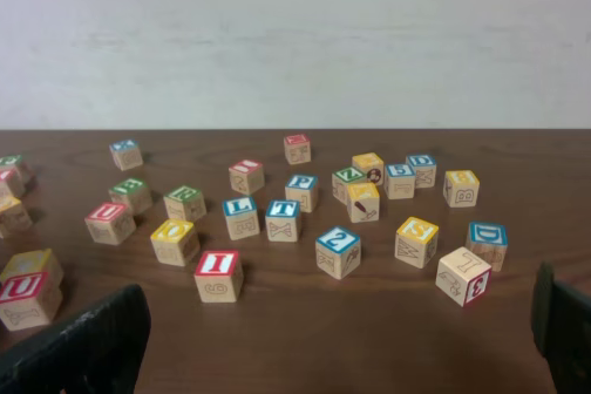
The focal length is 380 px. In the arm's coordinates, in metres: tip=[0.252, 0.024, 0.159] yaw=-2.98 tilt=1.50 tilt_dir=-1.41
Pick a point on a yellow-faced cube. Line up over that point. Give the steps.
Yellow-faced cube: at (462, 182)
Spot straight below the gripper: below the picture
Gap right in the picture ≈ 0.131 m
Gap up in the picture ≈ 0.302 m
Picture right, in the arm's axes = (cos(yaw), sin(yaw)) = (cos(-2.98), sin(-2.98)) = (-0.987, -0.161)
Picture up, in the arm's axes = (-sin(yaw), cos(yaw)) = (0.161, -0.987)
Move = gap right * picture right + gap up * picture up = 0.131 * (-0.987, -0.161) + 0.302 * (0.161, -0.987) = (-0.081, -0.319) m
New position = tip + move = (0.252, 0.024) + (-0.081, -0.319) = (0.171, -0.295) m
Length of the move = sqrt((-0.081)^2 + (-0.319)^2) = 0.329 m
Lined up before moving (within 0.02 m)? 0.329 >= 0.02, so no
